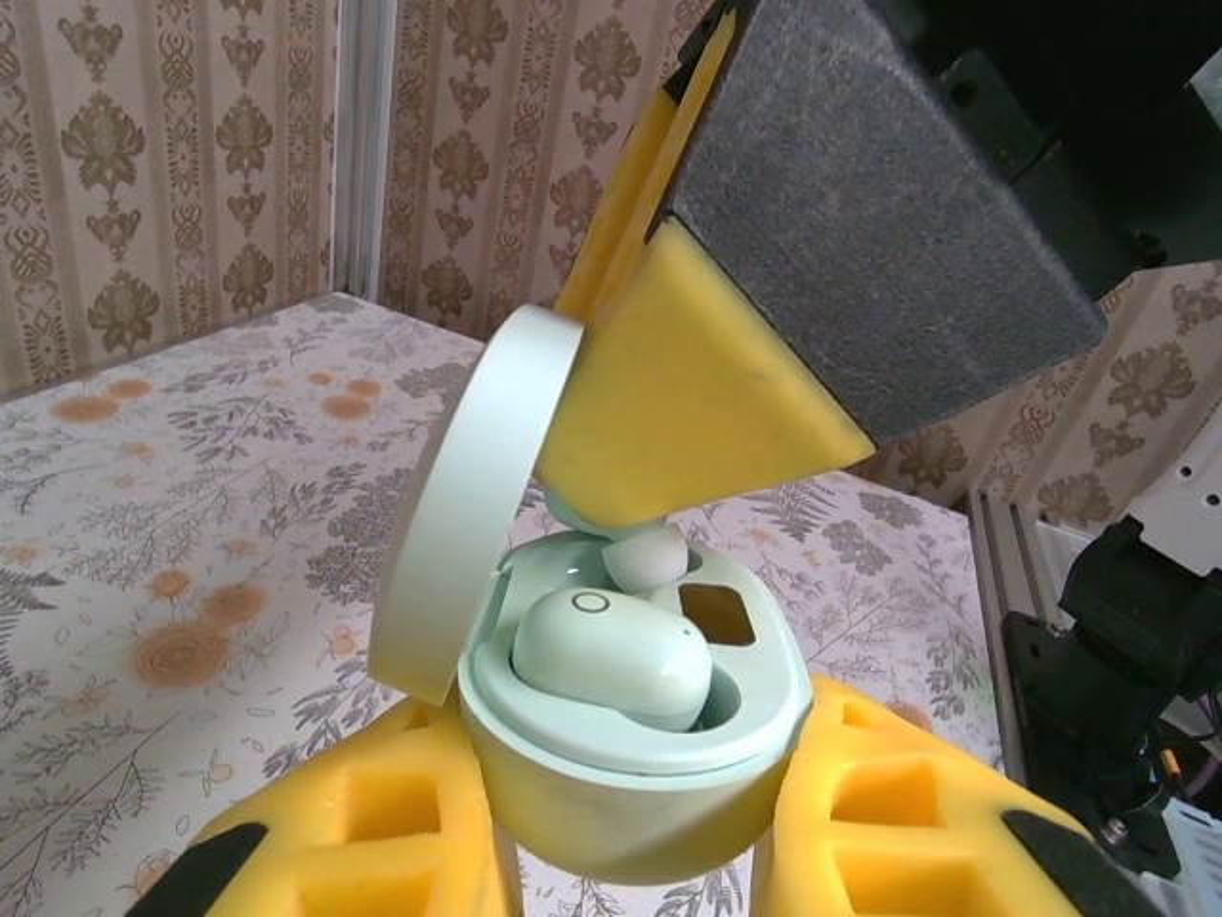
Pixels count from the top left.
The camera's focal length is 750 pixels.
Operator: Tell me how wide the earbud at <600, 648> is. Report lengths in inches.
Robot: Roughly 0.5 in
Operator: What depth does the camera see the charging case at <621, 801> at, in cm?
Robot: Roughly 7.4 cm
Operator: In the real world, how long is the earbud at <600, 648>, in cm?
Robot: Roughly 2.2 cm
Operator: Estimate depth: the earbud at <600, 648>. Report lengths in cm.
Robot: Roughly 8.1 cm
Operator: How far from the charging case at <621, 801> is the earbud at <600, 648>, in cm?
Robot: Roughly 1.5 cm
